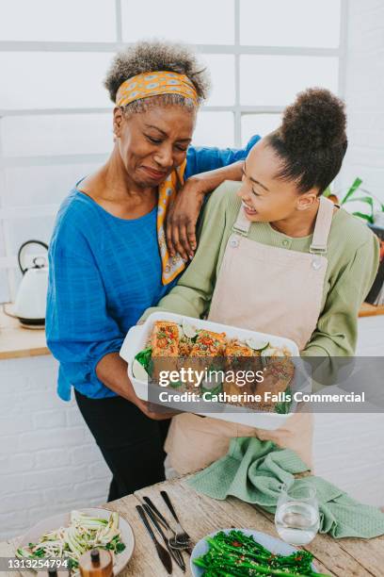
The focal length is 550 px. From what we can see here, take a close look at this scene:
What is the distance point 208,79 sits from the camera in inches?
59.1

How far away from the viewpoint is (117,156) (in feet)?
4.89

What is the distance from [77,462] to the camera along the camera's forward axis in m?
2.37

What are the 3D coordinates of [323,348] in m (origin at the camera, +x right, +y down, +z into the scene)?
(0.34, 0.16, 1.43)

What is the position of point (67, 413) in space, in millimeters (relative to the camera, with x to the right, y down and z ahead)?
(-529, 529, 2318)

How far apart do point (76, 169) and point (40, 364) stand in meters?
0.95

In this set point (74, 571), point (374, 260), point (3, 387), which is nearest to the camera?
point (74, 571)

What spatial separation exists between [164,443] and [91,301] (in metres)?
0.60

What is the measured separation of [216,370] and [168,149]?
0.57m

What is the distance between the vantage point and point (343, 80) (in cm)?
301

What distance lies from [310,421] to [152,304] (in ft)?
1.95

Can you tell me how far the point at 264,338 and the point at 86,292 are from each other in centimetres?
50

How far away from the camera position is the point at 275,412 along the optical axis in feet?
3.73

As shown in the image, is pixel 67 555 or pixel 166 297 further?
pixel 166 297

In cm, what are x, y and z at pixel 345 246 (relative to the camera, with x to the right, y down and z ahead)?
(41, -11, 146)

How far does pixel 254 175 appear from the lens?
4.48 feet

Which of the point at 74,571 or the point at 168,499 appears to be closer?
the point at 74,571

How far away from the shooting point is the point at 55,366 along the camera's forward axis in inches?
89.3

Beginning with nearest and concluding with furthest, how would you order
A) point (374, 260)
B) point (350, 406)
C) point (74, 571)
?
point (74, 571)
point (374, 260)
point (350, 406)

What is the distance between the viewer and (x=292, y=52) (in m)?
2.89

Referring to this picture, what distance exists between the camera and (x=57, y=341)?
150 centimetres

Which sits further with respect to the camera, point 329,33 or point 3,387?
point 329,33

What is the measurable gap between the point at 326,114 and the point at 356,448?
6.53ft
